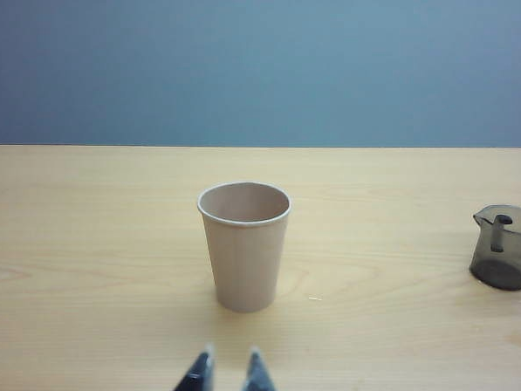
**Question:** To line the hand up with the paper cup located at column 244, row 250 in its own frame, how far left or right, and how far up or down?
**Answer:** left 10 millimetres and down 91 millimetres

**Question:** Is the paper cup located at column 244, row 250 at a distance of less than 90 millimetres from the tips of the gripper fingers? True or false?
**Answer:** false

